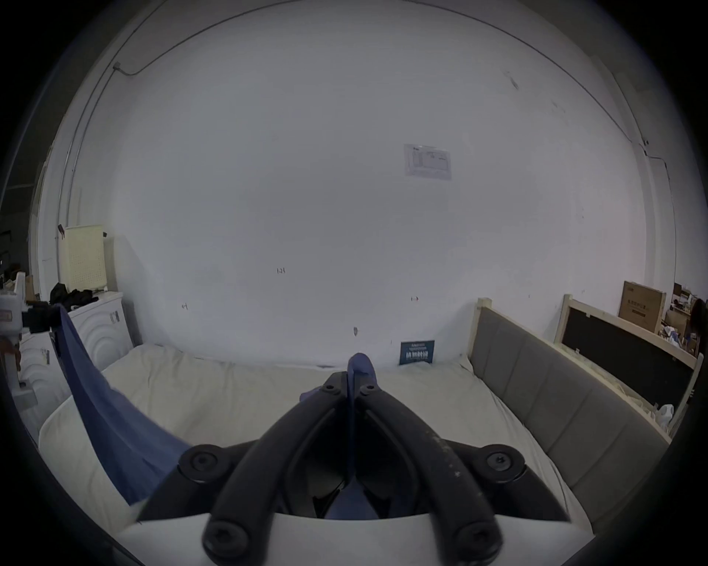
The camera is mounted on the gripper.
Seen from the camera, the small dark sign seen at <416, 351> lies at a depth of 97.7 centimeters.
The spot at pixel <443, 322> appears at a camera distance of 95.3 centimeters.
Taking depth into account, the small dark sign seen at <416, 351> and the spot at pixel <422, 266> are 42.2 centimeters apart.
From the spot at pixel <478, 166> to the spot at pixel <443, 322> it is 80.2 centimeters.
Straight-line distance, the spot at pixel <254, 223> to the spot at pixel <257, 435>: 84.6 centimeters.
The spot at pixel <478, 166> sits 80.8 centimeters from the camera.
